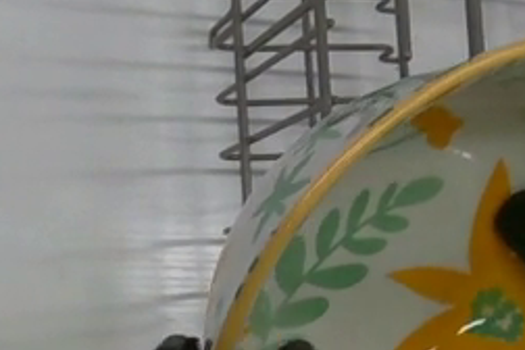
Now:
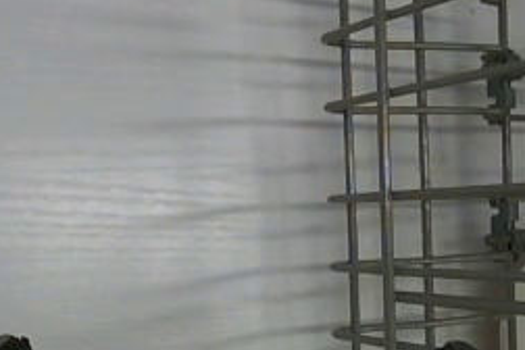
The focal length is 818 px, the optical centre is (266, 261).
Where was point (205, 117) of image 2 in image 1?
[133, 168]
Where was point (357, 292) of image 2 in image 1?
hidden
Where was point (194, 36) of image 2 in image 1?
[123, 103]
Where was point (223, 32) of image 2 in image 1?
[150, 99]
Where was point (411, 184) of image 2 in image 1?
hidden
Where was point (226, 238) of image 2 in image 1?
[152, 267]
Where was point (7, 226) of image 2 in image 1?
out of view
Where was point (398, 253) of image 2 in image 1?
hidden
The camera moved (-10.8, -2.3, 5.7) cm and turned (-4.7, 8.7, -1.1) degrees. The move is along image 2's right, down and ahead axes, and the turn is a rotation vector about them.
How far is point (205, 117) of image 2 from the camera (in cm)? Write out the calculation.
Same point in image 1: (133, 168)
Lens distortion: small
Without the rotation = (133, 168) rotated by (4.7, -8.7, 1.1) degrees = (1, 90)
Shift in x = 1 - 205 = -204 px
Pixels from centre = 1 - 266 = -265 px
Depth = (focal length * move right - pixels from centre * move ahead) / shift = (818 * (-10.8) - (-265) * 5.7) / (-204) = (-8834.4 - (-1510.5)) / (-204) = -7323.9 / (-204) = 35.9 cm
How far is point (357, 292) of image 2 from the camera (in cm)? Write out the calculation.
Same point in image 1: hidden, so can't triangulate
Estimated depth: about 39.3 cm
